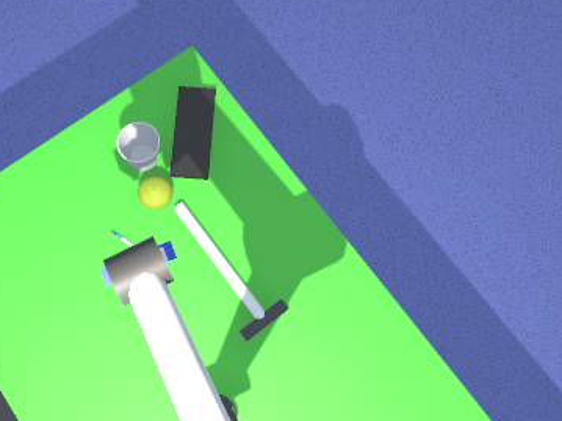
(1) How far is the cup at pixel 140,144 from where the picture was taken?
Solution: 5.0 ft
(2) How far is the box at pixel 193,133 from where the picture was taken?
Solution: 5.0 ft
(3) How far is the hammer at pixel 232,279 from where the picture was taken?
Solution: 4.7 ft
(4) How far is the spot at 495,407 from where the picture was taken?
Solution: 7.1 ft
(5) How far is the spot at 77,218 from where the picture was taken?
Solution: 4.8 ft
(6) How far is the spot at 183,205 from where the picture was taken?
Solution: 4.8 ft
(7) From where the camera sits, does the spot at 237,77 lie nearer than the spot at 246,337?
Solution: no
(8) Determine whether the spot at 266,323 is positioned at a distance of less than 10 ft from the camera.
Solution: yes
